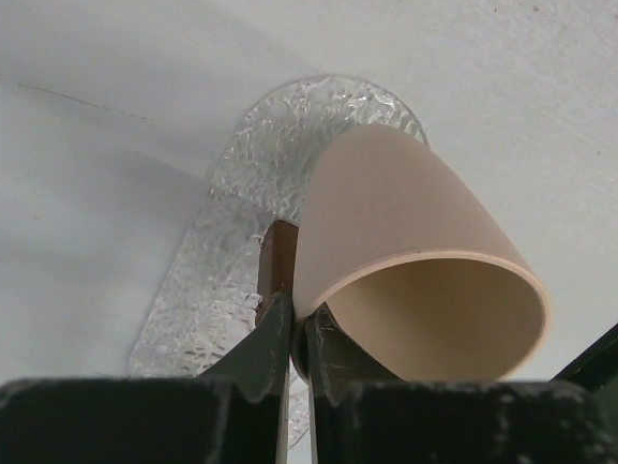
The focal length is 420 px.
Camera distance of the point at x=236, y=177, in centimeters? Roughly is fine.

The camera sees the point at x=236, y=177 at a depth of 23 centimeters.

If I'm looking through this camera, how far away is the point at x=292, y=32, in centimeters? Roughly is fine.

The point at x=292, y=32 lies at roughly 20 centimeters from the camera.

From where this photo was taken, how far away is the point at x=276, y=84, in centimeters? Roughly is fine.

Looking through the camera, the point at x=276, y=84 is about 21 centimeters away.

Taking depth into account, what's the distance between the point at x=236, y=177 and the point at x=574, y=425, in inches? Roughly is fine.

Straight-line distance, the point at x=236, y=177 to the point at x=574, y=425: 9 inches.

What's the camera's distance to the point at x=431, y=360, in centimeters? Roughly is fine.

The z-distance from the camera to the point at x=431, y=360 is 16 centimeters.

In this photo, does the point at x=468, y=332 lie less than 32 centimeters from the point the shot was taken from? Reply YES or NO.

YES

